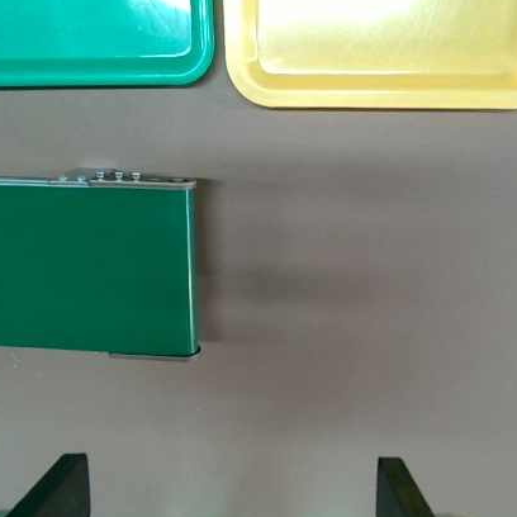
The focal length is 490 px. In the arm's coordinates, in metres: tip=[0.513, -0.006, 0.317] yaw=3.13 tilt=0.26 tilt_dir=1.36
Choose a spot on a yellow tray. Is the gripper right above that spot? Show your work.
Yellow tray: pixel (483, 47)
Spot straight below the gripper: (272, 229)
Gap right in the picture: about 0.172 m
Gap up in the picture: about 0.153 m
Picture right, in the arm's axes = (cos(yaw), sin(yaw)) = (cos(3.13), sin(3.13)) = (-1.000, 0.012)
Picture up, in the arm's axes = (-sin(yaw), cos(yaw)) = (-0.012, -1.000)
Move = gap right * picture right + gap up * picture up = 0.172 * (-1.000, 0.012) + 0.153 * (-0.012, -1.000) = (-0.174, -0.151) m
Goal = tip + move = (0.513, -0.006) + (-0.174, -0.151) = (0.339, -0.157) m
Distance to move = sqrt((-0.174)^2 + (-0.151)^2) = 0.230 m
Lined up (within 0.02 m)? 0.230 >= 0.02, so no
